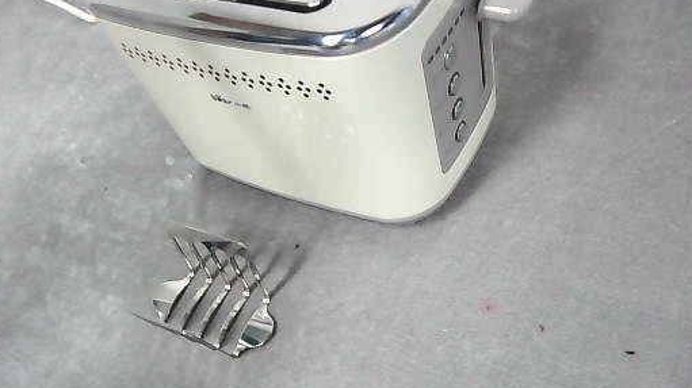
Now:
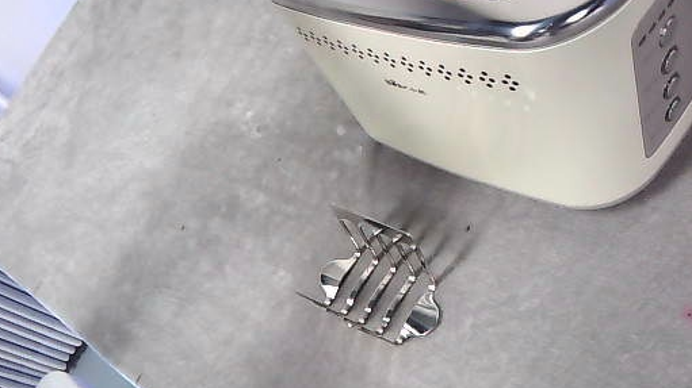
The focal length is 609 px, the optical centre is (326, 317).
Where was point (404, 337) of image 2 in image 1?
[241, 349]
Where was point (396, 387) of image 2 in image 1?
out of view
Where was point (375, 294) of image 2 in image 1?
[210, 311]
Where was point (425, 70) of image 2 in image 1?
[248, 82]
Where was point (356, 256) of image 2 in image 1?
[190, 276]
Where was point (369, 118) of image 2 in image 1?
[196, 138]
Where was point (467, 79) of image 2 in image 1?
[286, 89]
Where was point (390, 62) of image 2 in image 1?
[214, 76]
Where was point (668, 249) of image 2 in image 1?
[467, 255]
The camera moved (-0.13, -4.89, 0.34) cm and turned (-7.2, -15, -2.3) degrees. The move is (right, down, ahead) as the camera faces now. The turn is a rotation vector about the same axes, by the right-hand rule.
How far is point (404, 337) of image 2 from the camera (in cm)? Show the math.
Match in image 1: (241, 349)
Lens distortion: small
Corrected for the turn = (241, 349) rotated by (7.2, 15, 2.3) degrees = (402, 272)
Shift in y = 272 - 337 = -65 px
Pixels from centre = 272 - 317 = -45 px
Depth = (focal length * move down - pixels from centre * move ahead) / shift = (609 * (-4.89) - (-45) * 0.34) / (-65) = (-2978.01 - (-15.3)) / (-65) = -2962.71 / (-65) = 45.6 cm
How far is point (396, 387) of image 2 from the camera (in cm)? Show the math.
Match in image 1: out of view, so can't triangulate
Depth: about 45.2 cm
